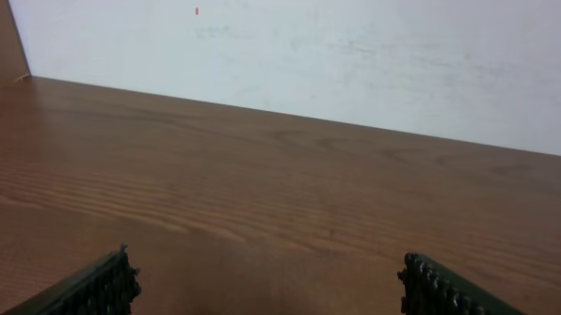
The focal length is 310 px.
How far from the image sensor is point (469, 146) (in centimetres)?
60.9

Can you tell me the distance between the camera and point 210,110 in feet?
1.944

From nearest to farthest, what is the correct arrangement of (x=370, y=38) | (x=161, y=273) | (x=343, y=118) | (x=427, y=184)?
(x=161, y=273) < (x=427, y=184) < (x=370, y=38) < (x=343, y=118)

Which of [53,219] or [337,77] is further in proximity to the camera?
[337,77]

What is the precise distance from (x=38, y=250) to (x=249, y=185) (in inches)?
9.03

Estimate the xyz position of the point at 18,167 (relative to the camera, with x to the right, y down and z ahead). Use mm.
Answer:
(-327, 13, 372)

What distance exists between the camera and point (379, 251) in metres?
0.332

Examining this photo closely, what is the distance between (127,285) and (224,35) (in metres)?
0.554

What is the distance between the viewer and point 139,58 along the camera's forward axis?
607 millimetres

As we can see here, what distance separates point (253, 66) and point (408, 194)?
0.362 m

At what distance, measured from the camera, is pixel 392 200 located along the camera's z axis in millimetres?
416

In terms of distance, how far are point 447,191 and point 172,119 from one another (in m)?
0.462

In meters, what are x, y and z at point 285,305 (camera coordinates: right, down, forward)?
(0.004, 0.128, 0.263)

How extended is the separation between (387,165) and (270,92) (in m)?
0.266

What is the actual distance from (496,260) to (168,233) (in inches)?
14.30

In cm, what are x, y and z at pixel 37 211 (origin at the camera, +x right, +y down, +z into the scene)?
(-25.7, 5.7, 31.6)

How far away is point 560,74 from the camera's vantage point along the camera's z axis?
0.554 meters

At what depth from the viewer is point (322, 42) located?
0.559 meters

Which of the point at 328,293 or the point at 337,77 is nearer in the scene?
the point at 328,293

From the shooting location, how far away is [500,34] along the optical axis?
1.733 feet

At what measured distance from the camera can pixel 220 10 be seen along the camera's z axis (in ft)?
1.805

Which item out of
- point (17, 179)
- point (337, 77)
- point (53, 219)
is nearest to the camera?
point (53, 219)

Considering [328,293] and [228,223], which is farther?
[228,223]
